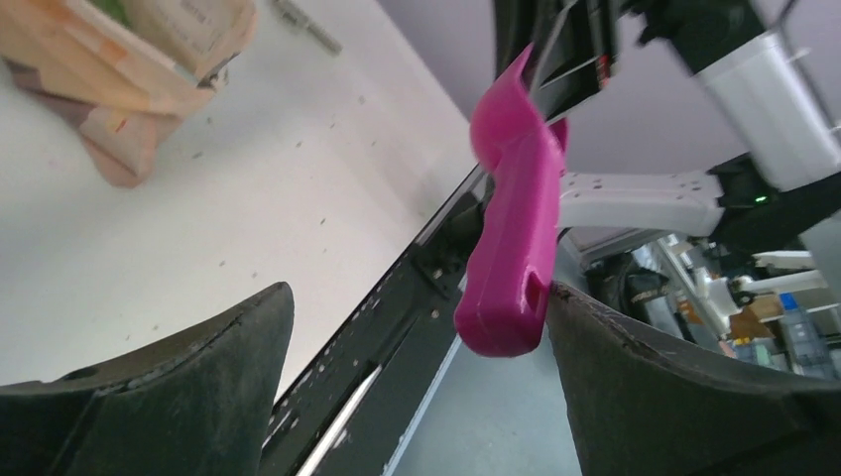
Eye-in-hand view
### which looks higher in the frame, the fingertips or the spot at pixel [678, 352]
In the frame, the fingertips appear higher than the spot at pixel [678, 352].

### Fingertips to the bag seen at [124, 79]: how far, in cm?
Around 30.6 cm, I'd say.

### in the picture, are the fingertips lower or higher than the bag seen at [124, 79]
In the picture, the fingertips appear lower than the bag seen at [124, 79].

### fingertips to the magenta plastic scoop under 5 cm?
no

